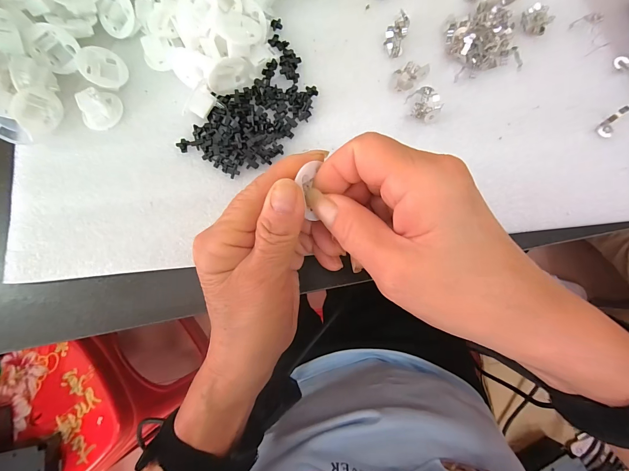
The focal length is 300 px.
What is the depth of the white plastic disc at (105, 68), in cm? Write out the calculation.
Opposite edges: (77, 53), (128, 80)
True size ~ 4.5 cm
Size in the image = sqrt((128 - 77)**2 + (80 - 53)**2) = 58 px
Depth = focal length * true size / size in the image = 300 * 4.5 / 58 = 23.3 cm
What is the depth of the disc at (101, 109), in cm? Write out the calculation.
Opposite edges: (77, 105), (123, 105)
True size ~ 3.6 cm
Size in the image = 123 - 77 = 46 px
Depth = focal length * true size / size in the image = 300 * 3.6 / 46 = 23.5 cm
